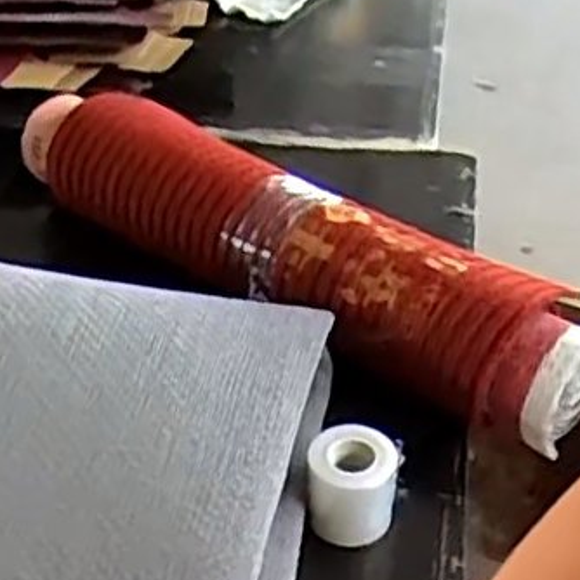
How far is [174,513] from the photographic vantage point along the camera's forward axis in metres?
0.67

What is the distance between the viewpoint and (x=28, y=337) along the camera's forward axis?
2.432 ft

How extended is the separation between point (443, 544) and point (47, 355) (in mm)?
309

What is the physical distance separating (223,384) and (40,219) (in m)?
0.41

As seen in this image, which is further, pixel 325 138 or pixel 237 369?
pixel 325 138

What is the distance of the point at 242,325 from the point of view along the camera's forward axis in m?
0.78

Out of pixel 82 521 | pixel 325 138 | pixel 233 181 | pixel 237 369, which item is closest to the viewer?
pixel 82 521

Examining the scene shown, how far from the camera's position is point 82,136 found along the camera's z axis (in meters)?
0.96

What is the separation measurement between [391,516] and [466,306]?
16.7 centimetres

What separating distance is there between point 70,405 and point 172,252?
0.890 ft

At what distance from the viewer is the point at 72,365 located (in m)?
0.73

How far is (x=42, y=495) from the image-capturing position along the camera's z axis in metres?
0.68

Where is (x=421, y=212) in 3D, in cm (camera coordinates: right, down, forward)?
(13.3, -7.7, 108.6)

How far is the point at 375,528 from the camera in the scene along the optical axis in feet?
2.43

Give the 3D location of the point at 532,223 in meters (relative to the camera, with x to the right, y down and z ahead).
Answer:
(0.511, -0.139, 2.245)

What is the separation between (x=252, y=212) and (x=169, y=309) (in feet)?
0.48

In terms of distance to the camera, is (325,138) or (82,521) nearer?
(82,521)

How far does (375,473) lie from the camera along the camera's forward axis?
2.391ft

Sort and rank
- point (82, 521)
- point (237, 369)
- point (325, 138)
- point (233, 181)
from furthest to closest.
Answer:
point (325, 138) → point (233, 181) → point (237, 369) → point (82, 521)

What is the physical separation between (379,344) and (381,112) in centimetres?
48.8

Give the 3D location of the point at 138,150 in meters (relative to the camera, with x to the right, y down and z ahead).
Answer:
(-0.129, -0.118, 0.924)

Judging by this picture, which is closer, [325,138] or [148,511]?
[148,511]

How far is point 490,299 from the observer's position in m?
0.79
